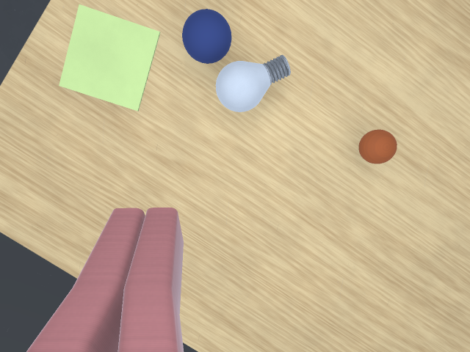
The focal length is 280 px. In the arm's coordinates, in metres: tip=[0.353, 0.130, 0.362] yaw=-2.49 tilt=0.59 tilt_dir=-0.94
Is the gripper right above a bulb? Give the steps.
Bulb: pixel (248, 82)
Spot straight below the gripper: (209, 164)
Error right in the image ≈ 0.049 m
Error up in the image ≈ 0.092 m
Image right, in the arm's axes = (cos(yaw), sin(yaw)) = (cos(-2.49), sin(-2.49)) = (-0.795, -0.606)
Image up, in the arm's axes = (-sin(yaw), cos(yaw)) = (0.606, -0.795)
Move = error right · image right + error up · image up = 0.049 · (-0.795, -0.606) + 0.092 · (0.606, -0.795) = (0.017, -0.103) m
Goal = tip + move = (0.353, 0.130) + (0.017, -0.103) = (0.370, 0.027) m
Length of the move = √(0.017² + (-0.103)²) = 0.104 m
Lined up (within 0.02 m)? 0.104 ≥ 0.02, so no
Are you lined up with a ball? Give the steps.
Ball: pixel (206, 36)
Spot straight below the gripper: (209, 164)
Error right in the image ≈ 0.005 m
Error up in the image ≈ 0.140 m
Image right, in the arm's axes = (cos(yaw), sin(yaw)) = (cos(-2.49), sin(-2.49)) = (-0.795, -0.606)
Image up, in the arm's axes = (-sin(yaw), cos(yaw)) = (0.606, -0.795)
Move = error right · image right + error up · image up = 0.005 · (-0.795, -0.606) + 0.140 · (0.606, -0.795) = (0.081, -0.114) m
Goal = tip + move = (0.353, 0.130) + (0.081, -0.114) = (0.434, 0.016) m
Length of the move = √(0.081² + (-0.114)²) = 0.140 m
Lined up (within 0.02 m)? 0.140 ≥ 0.02, so no
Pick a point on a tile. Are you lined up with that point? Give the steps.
Tile: pixel (109, 58)
Spot straight below the gripper: (209, 164)
Error right in the image ≈ -0.121 m
Error up in the image ≈ 0.134 m
Image right, in the arm's axes = (cos(yaw), sin(yaw)) = (cos(-2.49), sin(-2.49)) = (-0.795, -0.606)
Image up, in the arm's axes = (-sin(yaw), cos(yaw)) = (0.606, -0.795)
Move = error right · image right + error up · image up = -0.121 · (-0.795, -0.606) + 0.134 · (0.606, -0.795) = (0.177, -0.033) m
Goal = tip + move = (0.353, 0.130) + (0.177, -0.033) = (0.530, 0.097) m
Length of the move = √(0.177² + (-0.033)²) = 0.180 m
Lined up (within 0.02 m)? 0.180 ≥ 0.02, so no
